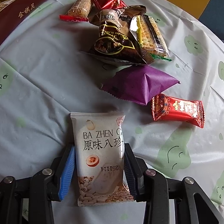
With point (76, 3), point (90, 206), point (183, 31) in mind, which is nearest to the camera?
point (90, 206)

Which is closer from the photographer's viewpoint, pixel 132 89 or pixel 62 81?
pixel 132 89

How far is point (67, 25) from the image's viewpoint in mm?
166

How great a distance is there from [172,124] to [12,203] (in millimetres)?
162

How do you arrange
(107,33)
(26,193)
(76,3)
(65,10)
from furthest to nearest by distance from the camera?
(65,10) > (76,3) > (107,33) > (26,193)

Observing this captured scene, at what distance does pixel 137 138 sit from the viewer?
131mm

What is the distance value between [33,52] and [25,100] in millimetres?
71

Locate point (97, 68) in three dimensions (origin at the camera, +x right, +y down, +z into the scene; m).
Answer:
(-0.016, -0.051, 0.150)

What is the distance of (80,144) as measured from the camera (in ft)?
0.357

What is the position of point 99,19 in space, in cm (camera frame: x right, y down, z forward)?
(-1.4, -12.6, 14.9)

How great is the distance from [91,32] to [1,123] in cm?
16.9

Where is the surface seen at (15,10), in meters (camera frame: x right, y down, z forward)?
(-0.152, -0.168, 0.127)

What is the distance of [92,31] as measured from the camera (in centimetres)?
16.9

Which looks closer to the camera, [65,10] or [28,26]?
[28,26]

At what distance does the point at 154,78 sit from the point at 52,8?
0.786 feet

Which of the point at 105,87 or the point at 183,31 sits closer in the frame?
the point at 105,87

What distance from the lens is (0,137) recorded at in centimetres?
10.5

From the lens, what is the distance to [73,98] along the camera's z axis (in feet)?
0.436

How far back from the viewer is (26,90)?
0.411ft

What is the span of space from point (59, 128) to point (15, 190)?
7.4cm

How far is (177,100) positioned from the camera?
13.8 cm

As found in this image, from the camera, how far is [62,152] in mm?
115

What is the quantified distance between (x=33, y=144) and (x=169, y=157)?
0.464 feet
